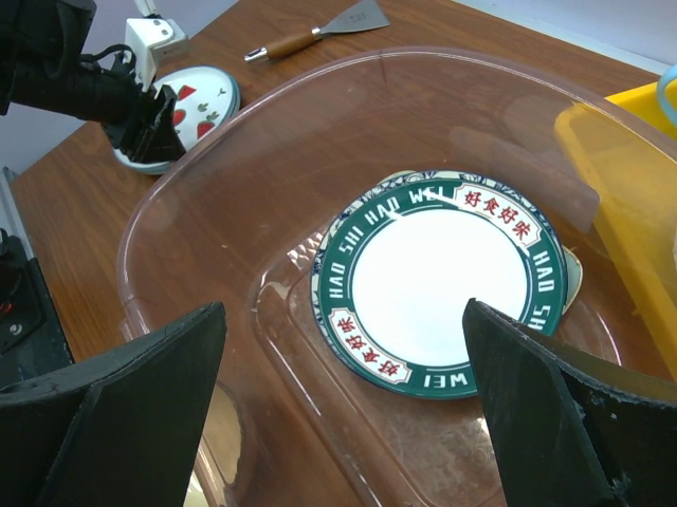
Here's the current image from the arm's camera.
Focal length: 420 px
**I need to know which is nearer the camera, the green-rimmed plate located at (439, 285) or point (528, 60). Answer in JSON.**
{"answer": "green-rimmed plate located at (439, 285)"}

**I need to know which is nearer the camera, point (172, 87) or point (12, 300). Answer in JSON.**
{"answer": "point (12, 300)"}

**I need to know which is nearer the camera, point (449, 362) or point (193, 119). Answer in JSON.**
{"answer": "point (449, 362)"}

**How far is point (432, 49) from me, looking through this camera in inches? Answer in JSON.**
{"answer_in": 12.8}

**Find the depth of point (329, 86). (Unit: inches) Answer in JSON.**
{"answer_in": 14.2}

